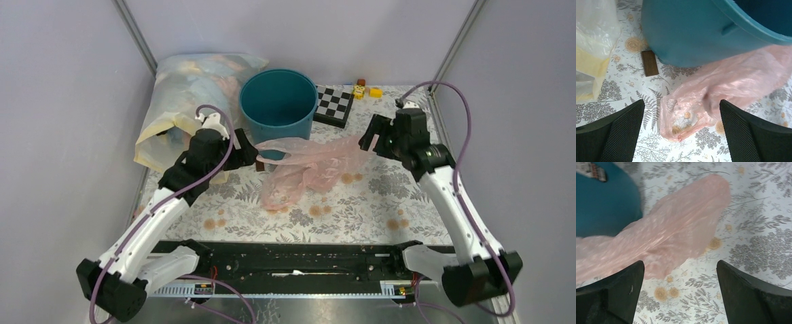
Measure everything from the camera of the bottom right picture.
the trash bin near (580, 205) less than 30 centimeters from the end effector fingertips
Return JSON.

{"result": true}

Determine the left-right offset of the small sticker near (588, 170) from the fingertips. [centimetres] Round it. Return JSON. Count left as positive.

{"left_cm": 15}

Estimate the camera's range to the small sticker near (588, 170). [centimetres] Round it. Return JSON.

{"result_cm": 24}

